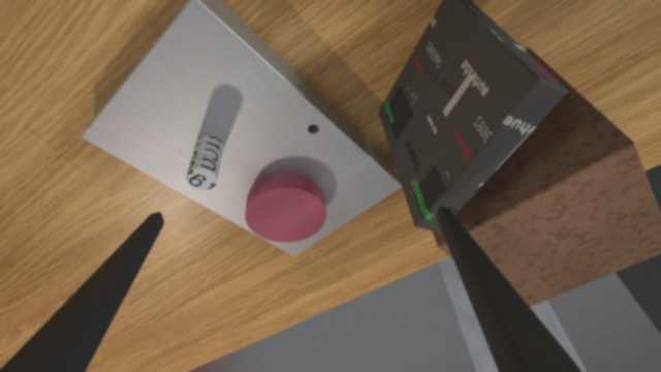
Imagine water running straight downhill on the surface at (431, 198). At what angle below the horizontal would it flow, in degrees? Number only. 89
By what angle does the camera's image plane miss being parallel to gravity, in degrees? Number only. 46
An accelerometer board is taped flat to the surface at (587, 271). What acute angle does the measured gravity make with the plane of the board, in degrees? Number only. 90
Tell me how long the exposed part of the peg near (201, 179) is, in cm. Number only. 3
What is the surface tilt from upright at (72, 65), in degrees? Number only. 90
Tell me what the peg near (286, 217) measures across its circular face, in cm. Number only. 5
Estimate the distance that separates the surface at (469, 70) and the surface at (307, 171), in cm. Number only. 11
